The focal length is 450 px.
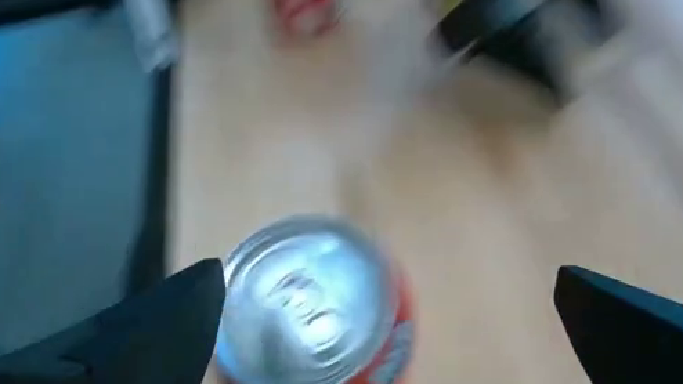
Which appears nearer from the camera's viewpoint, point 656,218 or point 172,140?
point 656,218

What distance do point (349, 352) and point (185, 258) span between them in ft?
0.625

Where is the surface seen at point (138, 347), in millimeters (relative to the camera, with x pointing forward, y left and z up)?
(71, 32, -25)

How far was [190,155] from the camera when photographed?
1.077ft

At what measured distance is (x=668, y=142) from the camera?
0.281 metres

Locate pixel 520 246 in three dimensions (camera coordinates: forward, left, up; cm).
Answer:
(25.5, -10.4, -3.2)

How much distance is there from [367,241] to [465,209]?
154 mm

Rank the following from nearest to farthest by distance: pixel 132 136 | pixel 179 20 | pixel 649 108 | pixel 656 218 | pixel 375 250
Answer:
pixel 375 250 < pixel 656 218 < pixel 649 108 < pixel 132 136 < pixel 179 20

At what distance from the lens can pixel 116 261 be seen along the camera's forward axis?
28.8cm

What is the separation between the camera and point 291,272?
0.132 meters

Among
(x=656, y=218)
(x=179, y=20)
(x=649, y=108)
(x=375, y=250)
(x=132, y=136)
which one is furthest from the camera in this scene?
(x=179, y=20)

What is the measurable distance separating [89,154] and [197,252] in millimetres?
136

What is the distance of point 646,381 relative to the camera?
3.00 inches

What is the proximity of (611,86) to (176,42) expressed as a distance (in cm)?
35.2

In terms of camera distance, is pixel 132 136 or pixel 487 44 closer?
pixel 487 44

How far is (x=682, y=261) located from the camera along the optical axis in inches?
9.33

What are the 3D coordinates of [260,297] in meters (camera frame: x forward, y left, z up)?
(0.129, 0.023, -0.030)

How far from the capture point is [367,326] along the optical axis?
12.1 centimetres

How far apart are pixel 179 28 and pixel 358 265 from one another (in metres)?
0.365

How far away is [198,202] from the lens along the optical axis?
0.304 m

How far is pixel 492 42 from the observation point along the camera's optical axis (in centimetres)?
29.5

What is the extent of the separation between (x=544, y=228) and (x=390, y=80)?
159 millimetres

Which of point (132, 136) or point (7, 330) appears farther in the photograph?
point (132, 136)
